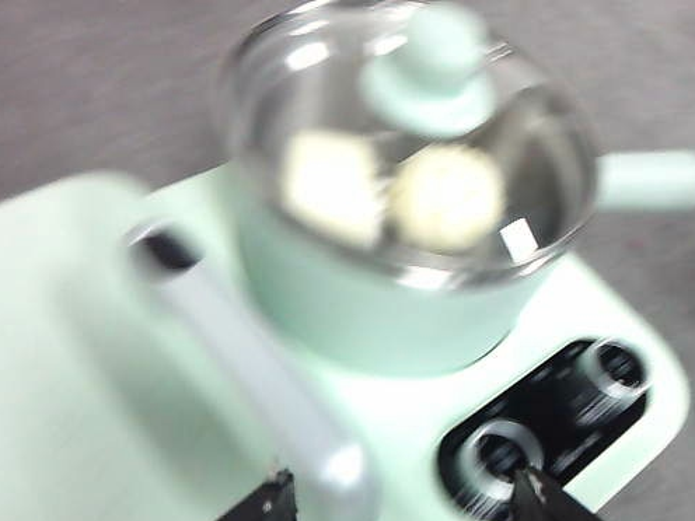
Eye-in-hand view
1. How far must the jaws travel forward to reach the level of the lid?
20.4 cm
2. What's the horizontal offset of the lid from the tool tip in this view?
0.8 cm to the left
